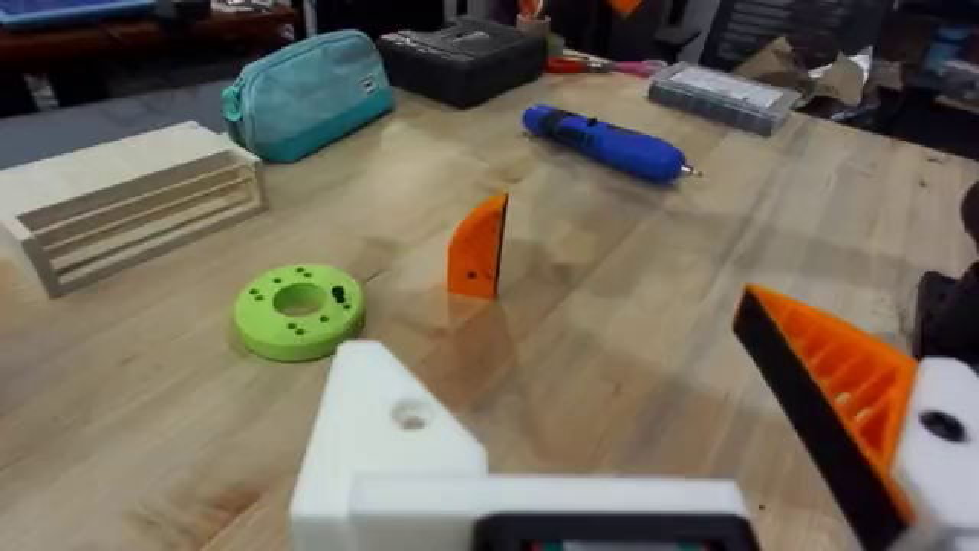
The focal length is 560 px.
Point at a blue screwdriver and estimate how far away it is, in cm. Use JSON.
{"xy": [634, 152], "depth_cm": 61.4}
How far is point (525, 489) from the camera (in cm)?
10.1
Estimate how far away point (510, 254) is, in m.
0.495
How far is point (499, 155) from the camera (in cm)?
65.5
